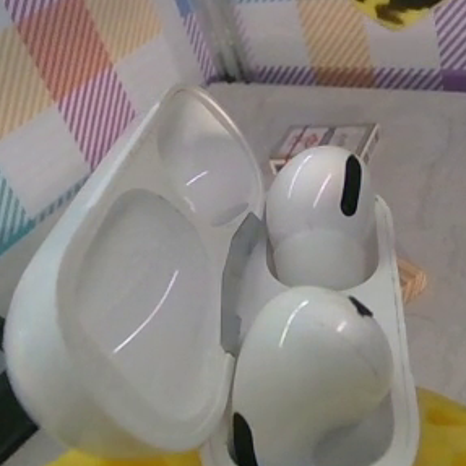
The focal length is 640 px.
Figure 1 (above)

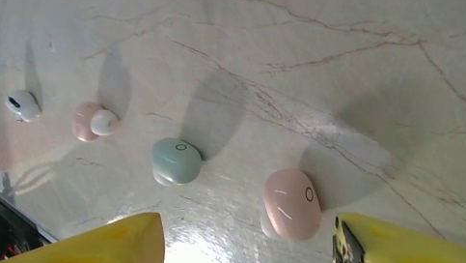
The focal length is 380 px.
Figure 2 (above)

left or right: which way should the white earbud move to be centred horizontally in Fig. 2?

right

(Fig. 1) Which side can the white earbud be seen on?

right

